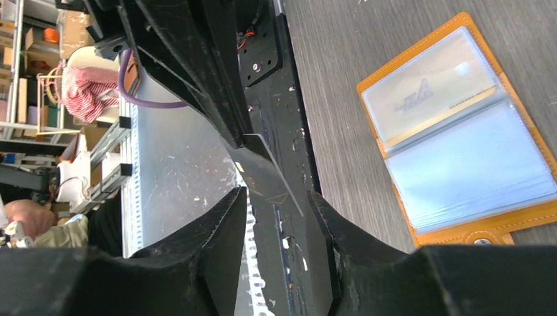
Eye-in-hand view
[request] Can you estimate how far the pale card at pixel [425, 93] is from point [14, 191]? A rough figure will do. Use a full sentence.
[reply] Between point [14, 191] and the pale card at pixel [425, 93], the distance is 1034 mm.
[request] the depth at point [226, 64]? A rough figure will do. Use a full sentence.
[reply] Judging by eye, point [226, 64] is 160 mm from the camera.
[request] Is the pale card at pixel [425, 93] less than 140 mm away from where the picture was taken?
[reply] nope
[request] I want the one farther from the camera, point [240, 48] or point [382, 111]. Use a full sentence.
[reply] Between point [240, 48] and point [382, 111], the object deeper in the scene is point [240, 48].
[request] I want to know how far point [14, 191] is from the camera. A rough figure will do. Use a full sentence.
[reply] The range from the camera to point [14, 191] is 836 mm.
